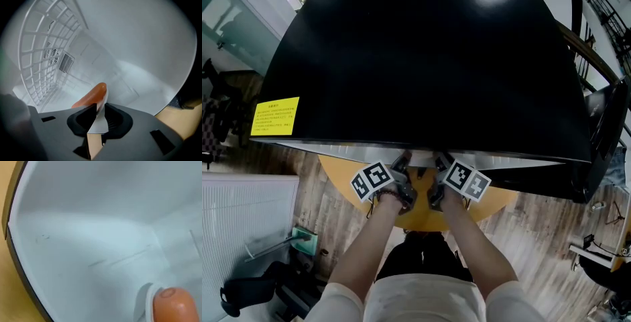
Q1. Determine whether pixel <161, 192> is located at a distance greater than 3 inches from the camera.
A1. yes

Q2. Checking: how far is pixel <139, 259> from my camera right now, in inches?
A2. Pixel <139, 259> appears at a camera distance of 5.8 inches.

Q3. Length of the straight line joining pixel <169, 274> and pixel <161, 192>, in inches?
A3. As the crow flies, pixel <169, 274> to pixel <161, 192> is 6.0 inches.

